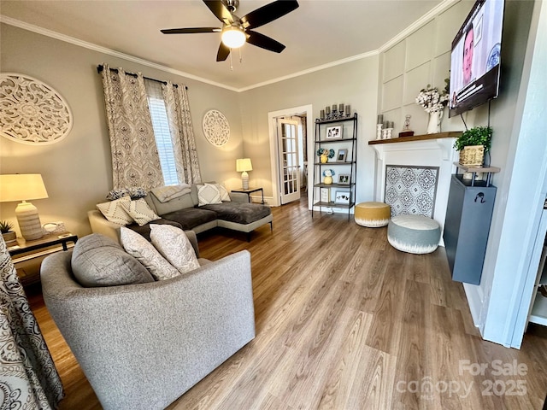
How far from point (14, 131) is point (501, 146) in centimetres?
443

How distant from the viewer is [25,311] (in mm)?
958

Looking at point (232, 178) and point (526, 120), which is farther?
point (232, 178)

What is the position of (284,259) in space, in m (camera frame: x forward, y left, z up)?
(2.62, -0.13, -0.65)

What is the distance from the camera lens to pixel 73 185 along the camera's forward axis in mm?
2771

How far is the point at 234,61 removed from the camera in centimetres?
355

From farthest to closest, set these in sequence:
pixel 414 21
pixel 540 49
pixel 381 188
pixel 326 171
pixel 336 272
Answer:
pixel 326 171 → pixel 381 188 → pixel 414 21 → pixel 336 272 → pixel 540 49

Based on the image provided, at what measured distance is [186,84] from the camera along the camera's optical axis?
3965 millimetres

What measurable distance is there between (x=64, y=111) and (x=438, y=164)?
15.3 ft

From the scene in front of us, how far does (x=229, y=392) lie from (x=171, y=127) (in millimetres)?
3773

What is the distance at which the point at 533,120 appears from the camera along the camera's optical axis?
111cm

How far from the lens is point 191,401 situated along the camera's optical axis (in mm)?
1137

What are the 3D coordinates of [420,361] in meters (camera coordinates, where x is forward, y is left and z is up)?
(1.28, -0.86, -0.92)

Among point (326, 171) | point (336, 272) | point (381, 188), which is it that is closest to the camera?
point (336, 272)

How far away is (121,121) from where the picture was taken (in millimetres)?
3080

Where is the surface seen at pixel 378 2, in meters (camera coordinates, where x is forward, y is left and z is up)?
(2.34, -1.12, 2.17)

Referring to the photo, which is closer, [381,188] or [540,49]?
[540,49]

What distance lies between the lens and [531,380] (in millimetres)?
1146

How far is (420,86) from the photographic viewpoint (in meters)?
2.89

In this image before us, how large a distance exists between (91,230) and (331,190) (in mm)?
4000

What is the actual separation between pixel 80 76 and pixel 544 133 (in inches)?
172

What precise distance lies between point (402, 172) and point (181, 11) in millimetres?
3392
